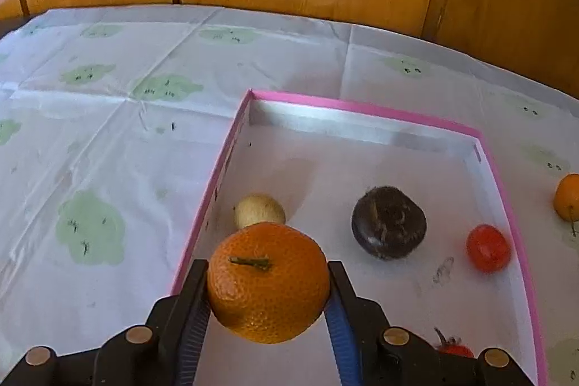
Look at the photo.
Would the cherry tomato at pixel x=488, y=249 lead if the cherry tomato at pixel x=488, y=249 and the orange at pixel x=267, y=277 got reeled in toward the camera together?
No.
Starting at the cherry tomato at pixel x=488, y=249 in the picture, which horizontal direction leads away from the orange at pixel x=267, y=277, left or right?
Right.
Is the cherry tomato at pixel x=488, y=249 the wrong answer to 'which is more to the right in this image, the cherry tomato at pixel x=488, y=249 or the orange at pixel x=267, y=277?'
No.
